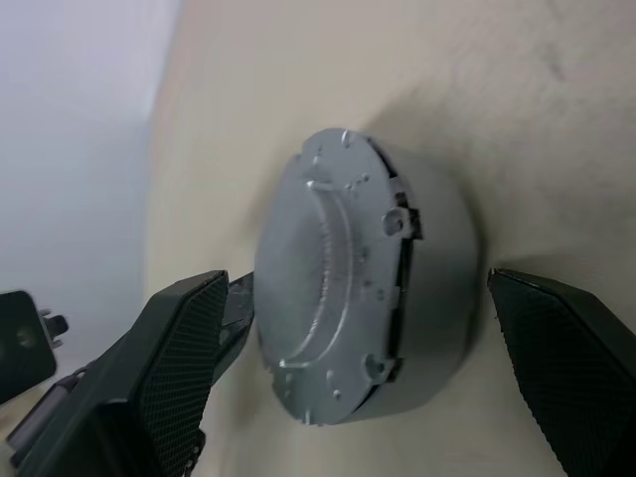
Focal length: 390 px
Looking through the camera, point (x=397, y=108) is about 137mm away.
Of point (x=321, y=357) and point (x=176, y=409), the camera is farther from point (x=321, y=357).
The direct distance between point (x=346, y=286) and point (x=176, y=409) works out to 44mm.
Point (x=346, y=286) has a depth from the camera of 92mm.
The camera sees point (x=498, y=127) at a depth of 101mm.
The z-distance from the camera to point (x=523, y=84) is 95mm.
